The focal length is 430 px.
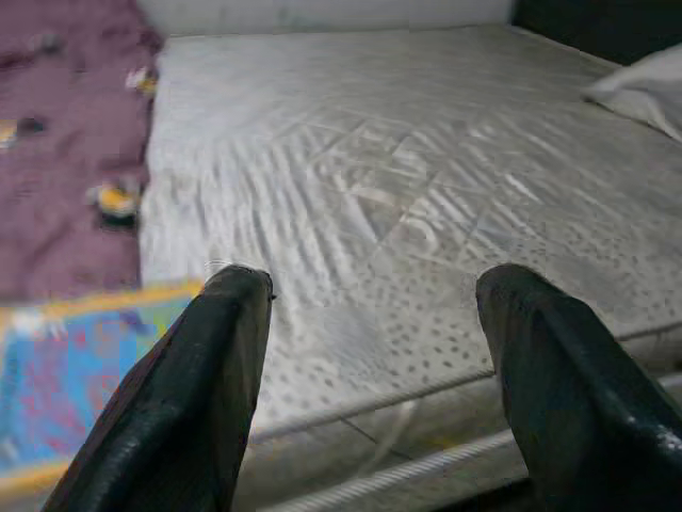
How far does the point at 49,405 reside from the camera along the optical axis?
1.156ft

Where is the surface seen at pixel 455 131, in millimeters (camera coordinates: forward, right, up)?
(836, 216, 232)

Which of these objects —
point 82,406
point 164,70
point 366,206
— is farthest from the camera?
point 164,70

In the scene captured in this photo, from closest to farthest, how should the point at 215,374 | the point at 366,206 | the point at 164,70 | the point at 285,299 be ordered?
1. the point at 215,374
2. the point at 285,299
3. the point at 366,206
4. the point at 164,70

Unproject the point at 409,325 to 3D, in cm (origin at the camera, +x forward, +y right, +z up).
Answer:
(45.2, 6.9, -7.6)

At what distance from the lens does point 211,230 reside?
22.50 inches

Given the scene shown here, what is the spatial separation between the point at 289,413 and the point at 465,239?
32.4cm

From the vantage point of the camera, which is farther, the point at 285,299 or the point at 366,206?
the point at 366,206

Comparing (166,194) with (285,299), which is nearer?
(285,299)

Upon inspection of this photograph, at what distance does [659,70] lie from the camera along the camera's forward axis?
88.6cm

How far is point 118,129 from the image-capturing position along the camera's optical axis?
2.474ft

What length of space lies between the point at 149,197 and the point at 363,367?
416 millimetres

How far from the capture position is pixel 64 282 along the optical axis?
44.7 cm

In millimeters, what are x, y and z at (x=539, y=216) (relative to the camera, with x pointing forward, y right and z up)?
(618, 280, 52)

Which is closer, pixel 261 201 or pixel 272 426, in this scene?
pixel 272 426

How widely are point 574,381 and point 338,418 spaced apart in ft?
1.099

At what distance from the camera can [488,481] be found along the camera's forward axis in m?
0.490

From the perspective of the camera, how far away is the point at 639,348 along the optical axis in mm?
453

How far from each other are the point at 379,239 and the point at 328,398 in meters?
0.239

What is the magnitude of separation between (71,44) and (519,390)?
1271 mm

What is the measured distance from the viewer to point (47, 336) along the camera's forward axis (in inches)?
15.41

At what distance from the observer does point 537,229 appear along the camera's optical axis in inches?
23.31

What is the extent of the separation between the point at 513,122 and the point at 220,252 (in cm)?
66.4
